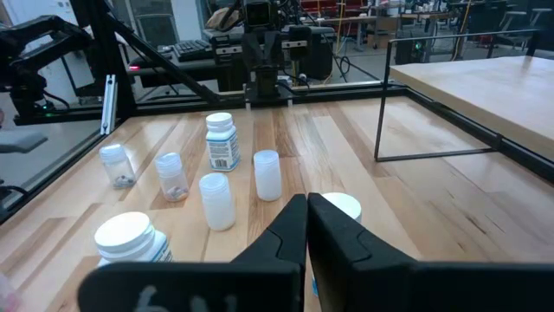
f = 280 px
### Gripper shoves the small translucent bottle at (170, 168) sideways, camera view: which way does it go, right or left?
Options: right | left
left

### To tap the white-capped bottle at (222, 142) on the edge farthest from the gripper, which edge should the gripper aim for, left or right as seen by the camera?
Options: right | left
left

